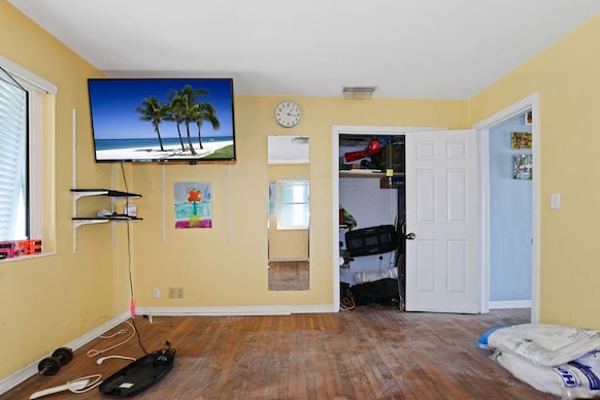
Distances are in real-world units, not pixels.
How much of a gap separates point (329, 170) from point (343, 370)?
217cm

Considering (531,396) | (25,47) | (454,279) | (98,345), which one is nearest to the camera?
(531,396)

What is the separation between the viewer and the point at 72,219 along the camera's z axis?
8.82 feet

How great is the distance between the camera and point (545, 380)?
195 cm

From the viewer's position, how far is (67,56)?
272 cm

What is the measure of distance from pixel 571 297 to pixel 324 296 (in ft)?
7.51

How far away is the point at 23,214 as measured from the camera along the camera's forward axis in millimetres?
2354

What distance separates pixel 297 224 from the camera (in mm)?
3683

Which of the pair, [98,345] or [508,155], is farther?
[508,155]

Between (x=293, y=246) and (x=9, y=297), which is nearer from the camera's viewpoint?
(x=9, y=297)

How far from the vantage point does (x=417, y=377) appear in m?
2.15

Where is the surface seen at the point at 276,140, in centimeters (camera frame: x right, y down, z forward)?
(-27, -71, 370)

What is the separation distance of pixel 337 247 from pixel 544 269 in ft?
6.50

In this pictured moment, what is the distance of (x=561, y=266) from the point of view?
7.81 feet

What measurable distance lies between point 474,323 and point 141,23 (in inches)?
162

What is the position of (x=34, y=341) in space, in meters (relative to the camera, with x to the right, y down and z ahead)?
(-1.94, 1.04, 2.30)

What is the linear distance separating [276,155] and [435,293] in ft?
8.19

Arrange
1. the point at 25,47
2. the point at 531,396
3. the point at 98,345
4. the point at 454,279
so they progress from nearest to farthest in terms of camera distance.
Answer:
the point at 531,396
the point at 25,47
the point at 98,345
the point at 454,279

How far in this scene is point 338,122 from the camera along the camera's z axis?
370 centimetres

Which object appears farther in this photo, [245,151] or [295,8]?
[245,151]

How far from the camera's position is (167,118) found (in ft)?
9.63

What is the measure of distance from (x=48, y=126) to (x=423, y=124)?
3.74m

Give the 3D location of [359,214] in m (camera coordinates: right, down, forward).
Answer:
(0.87, 0.22, 4.43)
